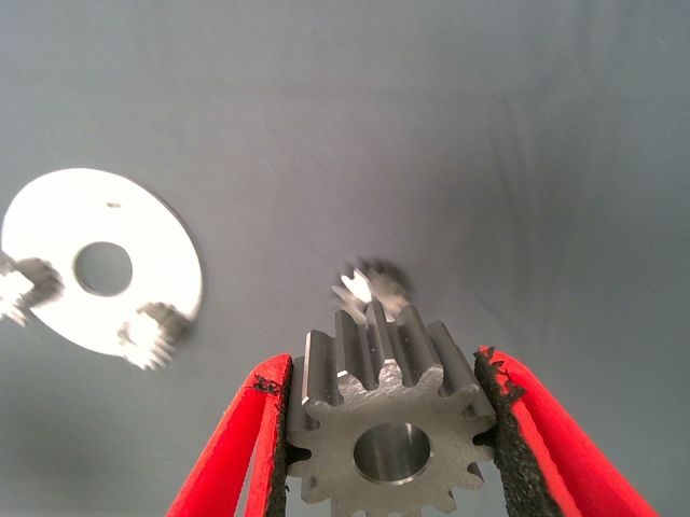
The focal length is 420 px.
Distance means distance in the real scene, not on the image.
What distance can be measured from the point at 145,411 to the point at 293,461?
311 millimetres

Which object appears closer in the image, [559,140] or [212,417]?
[559,140]

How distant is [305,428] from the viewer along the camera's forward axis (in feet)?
0.252

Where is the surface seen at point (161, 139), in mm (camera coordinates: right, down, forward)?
(-127, -75, 274)

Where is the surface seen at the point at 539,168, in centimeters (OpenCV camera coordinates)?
(13.2, -5.9, 28.9)

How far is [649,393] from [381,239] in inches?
9.94

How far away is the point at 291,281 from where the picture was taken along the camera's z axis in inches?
11.84

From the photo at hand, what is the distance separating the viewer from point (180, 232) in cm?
28.8

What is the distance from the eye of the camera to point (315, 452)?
78mm

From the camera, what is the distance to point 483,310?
1.013ft

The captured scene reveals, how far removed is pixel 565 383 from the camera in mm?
323

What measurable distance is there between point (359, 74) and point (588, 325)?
0.823 feet

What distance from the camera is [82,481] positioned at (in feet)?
1.147

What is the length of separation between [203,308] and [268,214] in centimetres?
8.6

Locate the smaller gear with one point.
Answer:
[386, 425]

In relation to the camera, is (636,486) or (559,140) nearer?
(559,140)

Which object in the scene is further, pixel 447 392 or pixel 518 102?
pixel 518 102

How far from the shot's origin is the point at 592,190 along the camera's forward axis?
0.295 meters
